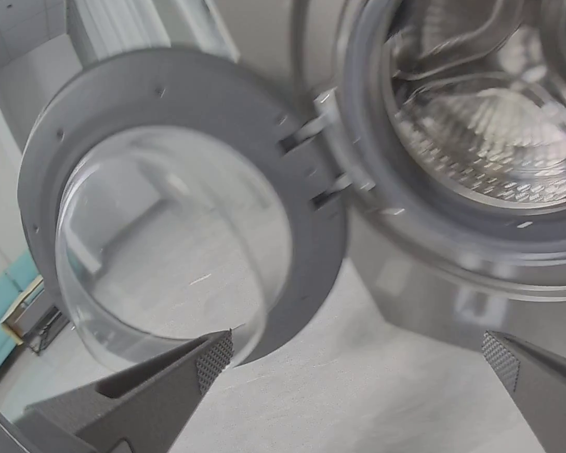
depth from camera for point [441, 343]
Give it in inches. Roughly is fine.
18 in.
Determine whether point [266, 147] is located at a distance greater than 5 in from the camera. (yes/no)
Yes.
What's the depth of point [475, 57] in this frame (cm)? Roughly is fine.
32 cm.
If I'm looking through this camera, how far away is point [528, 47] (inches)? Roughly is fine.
10 in.
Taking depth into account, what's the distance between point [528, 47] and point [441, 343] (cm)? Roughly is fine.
56 cm.
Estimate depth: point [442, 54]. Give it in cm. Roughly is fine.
37 cm.
